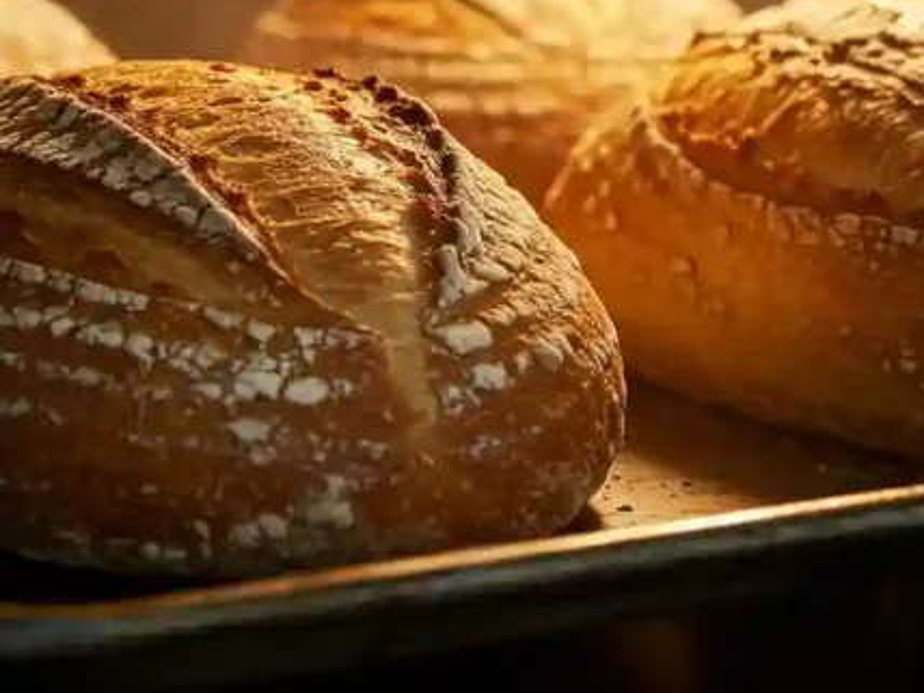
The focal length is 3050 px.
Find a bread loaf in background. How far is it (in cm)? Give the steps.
Pixel: (495, 29)
Endpoints: (257, 24), (728, 20)
Size in pixels = sqrt((728 - 257)^2 + (24 - 20)^2) = 471 px
Physical size ≈ 20.0 cm
Depth = focal length * physical size / size in pixels = 3050 * 20.0 / 471 = 129.5 cm
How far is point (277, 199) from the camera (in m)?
0.99
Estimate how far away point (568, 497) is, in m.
0.98
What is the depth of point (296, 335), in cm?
94.9
